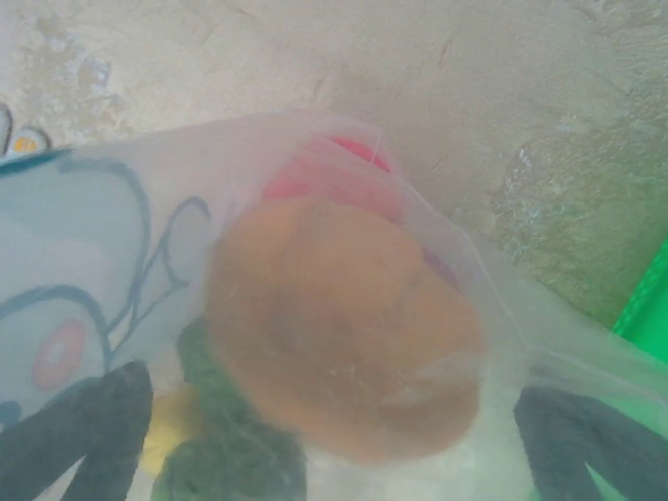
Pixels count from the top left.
| which nearer the spot at column 94, row 142 or the spot at column 433, row 116 | the spot at column 433, row 116 |
| shallower of the spot at column 64, row 49 and the spot at column 504, row 77 | the spot at column 504, row 77 |
| the spot at column 84, row 138 depth (from camera) | 28.5 centimeters |
| camera range to the spot at column 90, row 150 | 29.2 centimeters |
| the spot at column 327, row 112 depth estimate | 24.9 centimeters |
